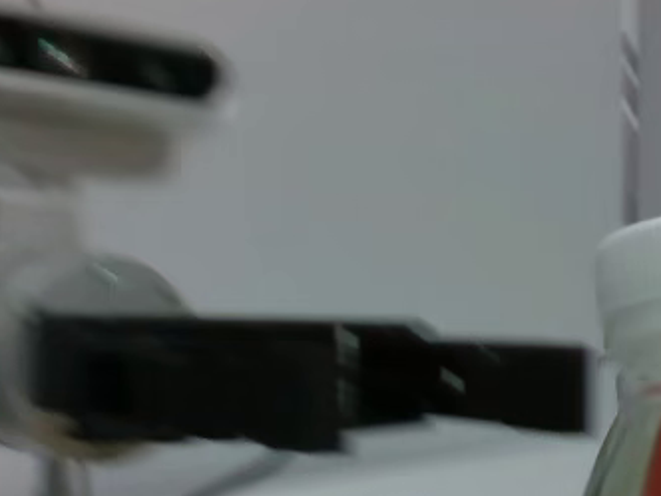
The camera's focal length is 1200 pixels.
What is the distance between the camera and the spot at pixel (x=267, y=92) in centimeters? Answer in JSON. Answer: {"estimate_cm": 79.4}
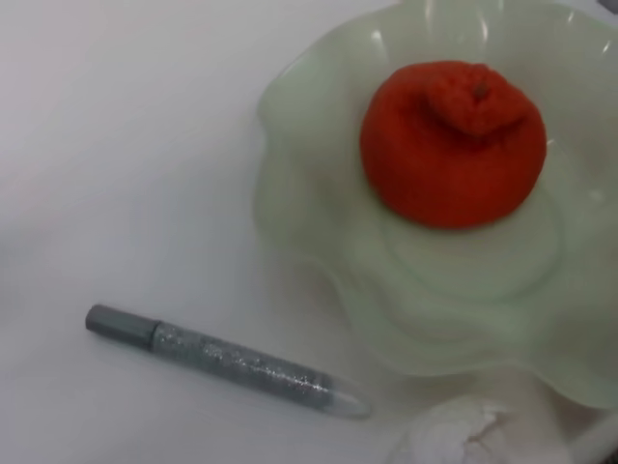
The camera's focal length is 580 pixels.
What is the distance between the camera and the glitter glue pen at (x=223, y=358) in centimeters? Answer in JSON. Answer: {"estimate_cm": 24.6}
